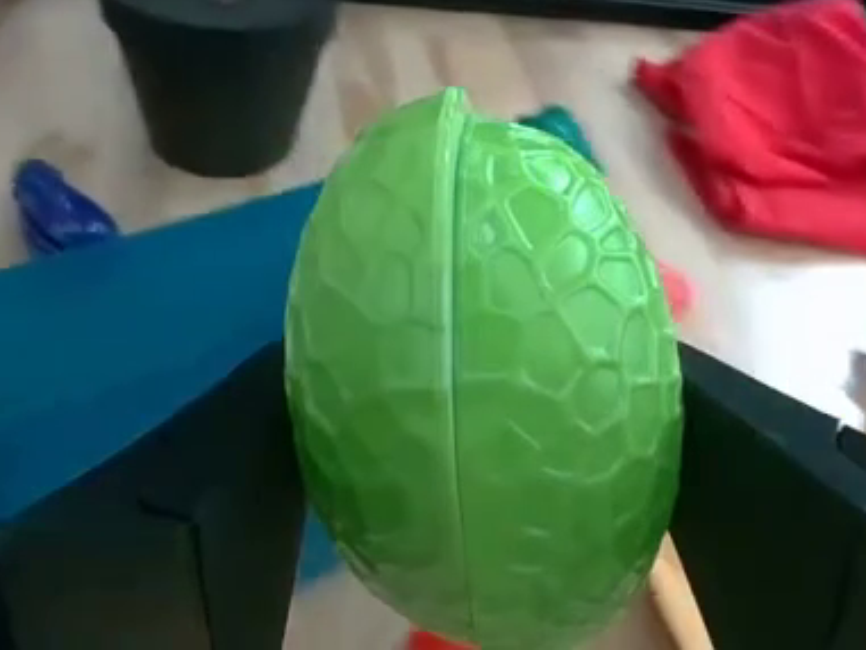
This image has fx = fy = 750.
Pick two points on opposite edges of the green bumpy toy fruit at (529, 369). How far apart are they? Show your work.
True span ≈ 4.4 cm
Edge pixels: (287, 369), (678, 369)
Span in pixels = 678 − 287 = 391 px
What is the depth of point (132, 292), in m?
0.275
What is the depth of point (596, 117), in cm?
50.5
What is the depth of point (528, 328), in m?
0.074
